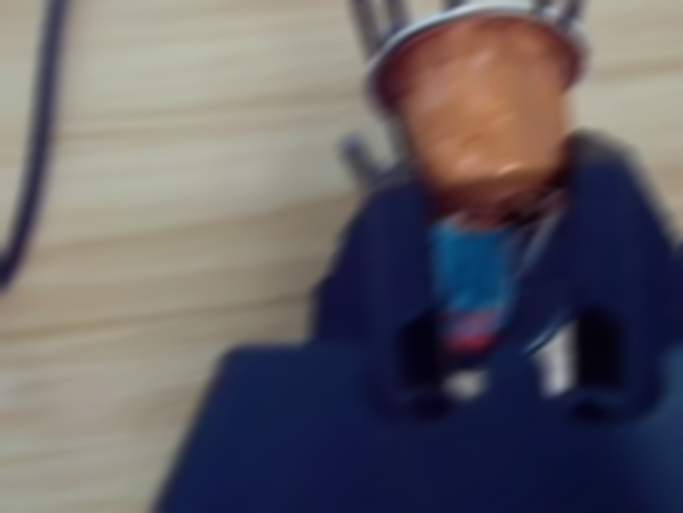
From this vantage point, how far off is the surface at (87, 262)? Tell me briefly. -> It's 35.1 cm away.
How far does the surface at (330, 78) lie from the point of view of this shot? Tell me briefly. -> It's about 34.9 cm away.
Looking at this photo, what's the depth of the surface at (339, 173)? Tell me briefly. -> That's 33.9 cm.
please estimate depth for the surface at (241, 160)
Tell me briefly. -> Estimated at 34.8 cm.
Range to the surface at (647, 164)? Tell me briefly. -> Roughly 31.4 cm.
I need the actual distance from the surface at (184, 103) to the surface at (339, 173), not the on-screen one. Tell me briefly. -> It's about 8.5 cm.
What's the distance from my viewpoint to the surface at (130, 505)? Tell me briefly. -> Its depth is about 32.9 cm.
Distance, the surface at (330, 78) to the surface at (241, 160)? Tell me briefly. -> My estimate is 6.0 cm.
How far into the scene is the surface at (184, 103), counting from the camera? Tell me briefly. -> Maybe 35.7 cm.
